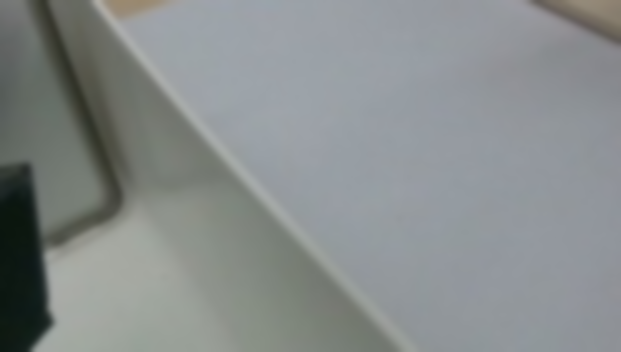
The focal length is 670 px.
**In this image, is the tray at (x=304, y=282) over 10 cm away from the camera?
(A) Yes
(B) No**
(A)

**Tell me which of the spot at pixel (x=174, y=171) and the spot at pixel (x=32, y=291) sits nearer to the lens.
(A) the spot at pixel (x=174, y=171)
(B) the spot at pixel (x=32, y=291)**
(B)

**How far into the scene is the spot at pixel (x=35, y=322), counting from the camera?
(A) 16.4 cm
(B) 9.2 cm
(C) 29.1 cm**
(B)

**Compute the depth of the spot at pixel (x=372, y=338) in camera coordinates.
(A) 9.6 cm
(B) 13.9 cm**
(B)

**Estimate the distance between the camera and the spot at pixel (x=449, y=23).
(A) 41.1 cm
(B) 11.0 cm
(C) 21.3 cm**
(A)

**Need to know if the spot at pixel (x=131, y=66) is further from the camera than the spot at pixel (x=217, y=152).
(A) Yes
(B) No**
(A)

